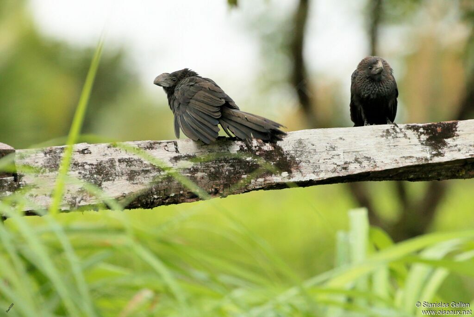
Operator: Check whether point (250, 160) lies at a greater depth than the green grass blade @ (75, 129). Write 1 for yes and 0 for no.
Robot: 1
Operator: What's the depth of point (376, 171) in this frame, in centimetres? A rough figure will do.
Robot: 179cm
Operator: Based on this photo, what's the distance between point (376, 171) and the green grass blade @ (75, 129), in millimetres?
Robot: 800mm
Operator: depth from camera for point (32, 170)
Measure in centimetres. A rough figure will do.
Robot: 161cm
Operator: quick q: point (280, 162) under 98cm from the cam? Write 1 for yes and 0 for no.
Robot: 0
